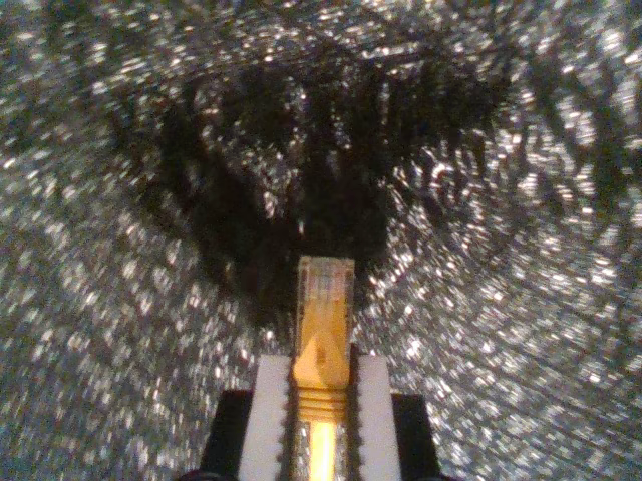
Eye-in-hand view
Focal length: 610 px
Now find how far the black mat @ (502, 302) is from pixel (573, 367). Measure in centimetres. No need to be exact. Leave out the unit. 3
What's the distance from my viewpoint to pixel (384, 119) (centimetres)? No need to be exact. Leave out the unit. 13
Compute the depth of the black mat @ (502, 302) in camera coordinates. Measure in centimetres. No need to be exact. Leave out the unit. 16
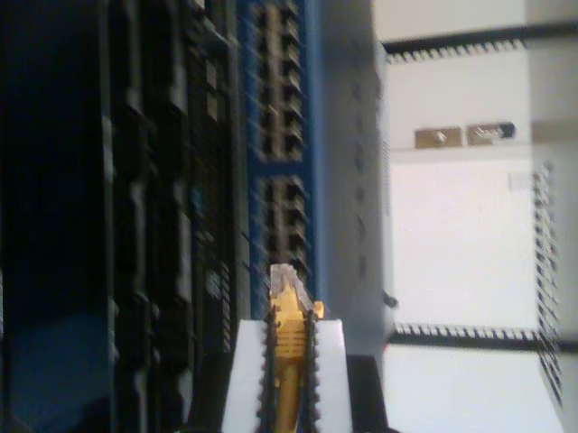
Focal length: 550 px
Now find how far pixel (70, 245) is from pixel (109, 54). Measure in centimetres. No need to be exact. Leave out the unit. 18
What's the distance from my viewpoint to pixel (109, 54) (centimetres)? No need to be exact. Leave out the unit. 34
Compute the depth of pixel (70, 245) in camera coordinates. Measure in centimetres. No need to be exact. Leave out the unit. 45
